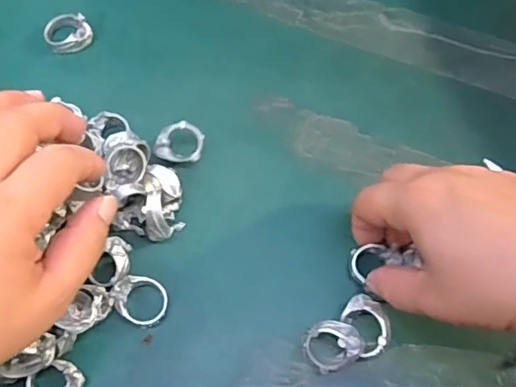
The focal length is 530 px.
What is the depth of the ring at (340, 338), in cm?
28.0
